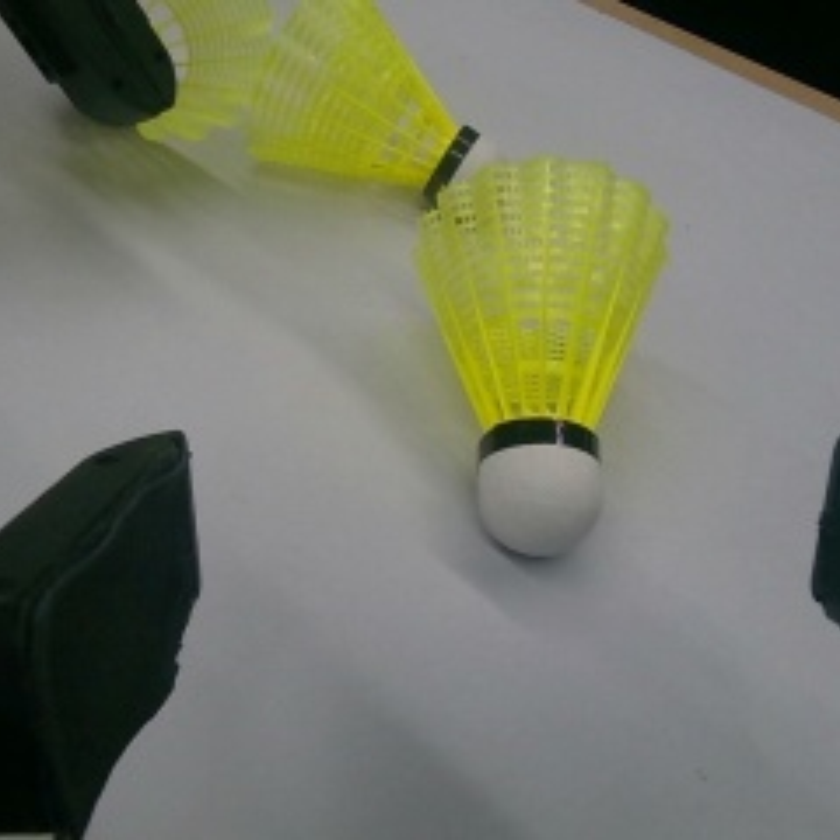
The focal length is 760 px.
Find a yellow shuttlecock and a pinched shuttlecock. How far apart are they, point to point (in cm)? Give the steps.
Yellow shuttlecock: pixel (215, 43), depth: about 22.9 cm
Pinched shuttlecock: pixel (540, 253), depth: about 16.5 cm
Gap across the image: about 11.9 cm
Depth gap = 22.9 - 16.5 = 6.4 cm
Distance = sqrt(gap across the image^2 + depth gap^2) = sqrt(11.9^2 + 6.4^2) = 13.5 cm
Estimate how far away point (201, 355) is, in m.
0.191
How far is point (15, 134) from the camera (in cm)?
24.4
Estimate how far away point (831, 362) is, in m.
0.237
